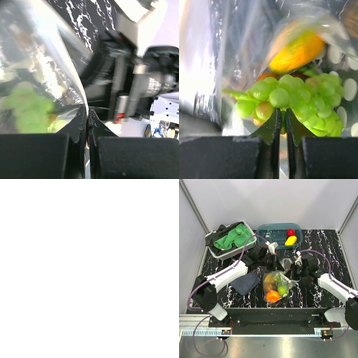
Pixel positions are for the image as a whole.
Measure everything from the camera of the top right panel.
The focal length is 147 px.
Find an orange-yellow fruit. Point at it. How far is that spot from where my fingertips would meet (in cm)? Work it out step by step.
Where the fingertips would meet: pixel (283, 110), depth ≈ 14.9 cm
Orange-yellow fruit: pixel (295, 52), depth ≈ 23.1 cm
Forward = object depth - fingertip depth = 23.1 - 14.9 = 8.2 cm
Right of the fingertips ≈ 1.7 cm
Down from the fingertips ≈ -8.1 cm
Total distance = √(forward² + right² + down²) = √(8.2² + 1.7² + (-8.1)²) = 11.7 cm
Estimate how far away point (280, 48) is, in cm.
24.1
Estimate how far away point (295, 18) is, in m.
0.27
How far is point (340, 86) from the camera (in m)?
0.21
